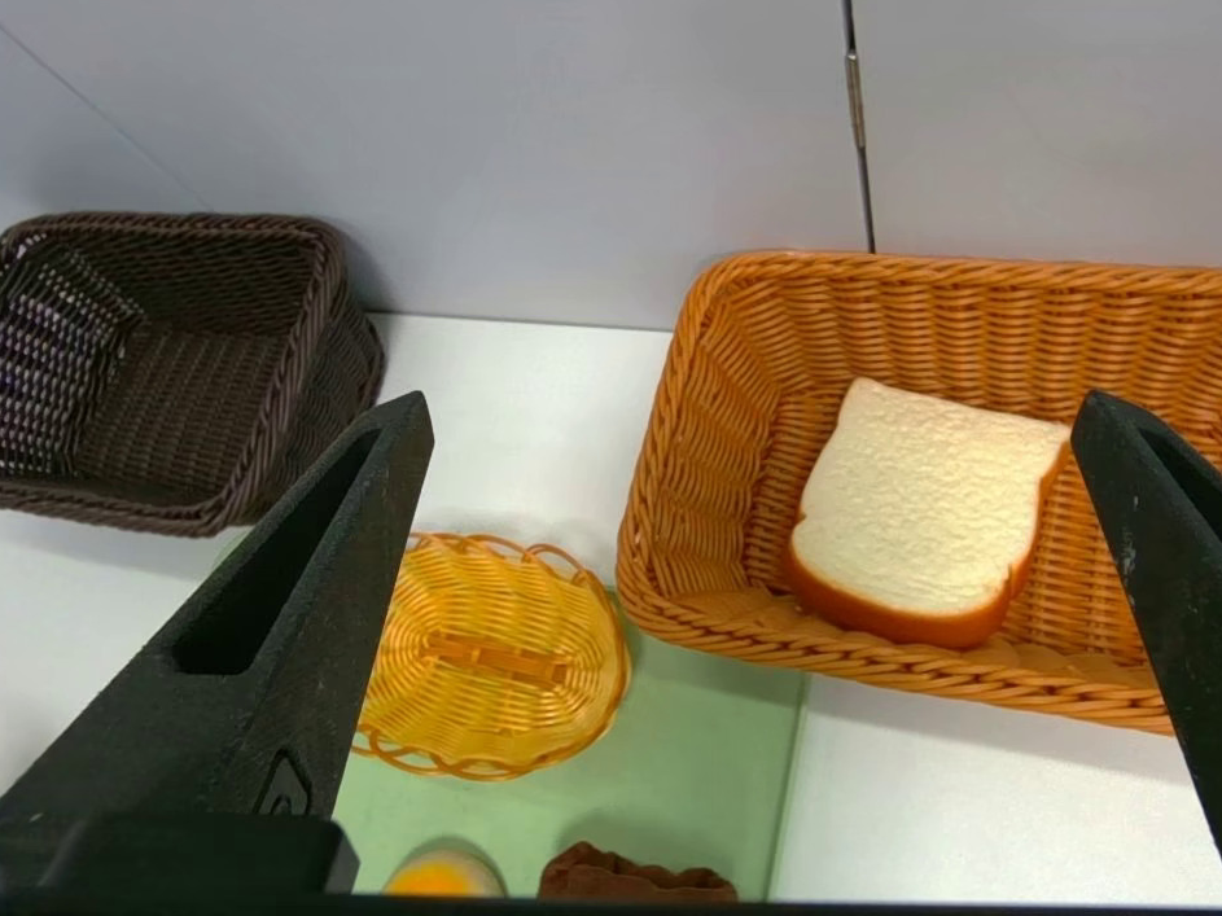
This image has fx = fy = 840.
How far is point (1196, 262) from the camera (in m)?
0.36
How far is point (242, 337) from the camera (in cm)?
61.4
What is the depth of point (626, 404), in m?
0.52
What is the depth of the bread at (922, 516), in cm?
35.9
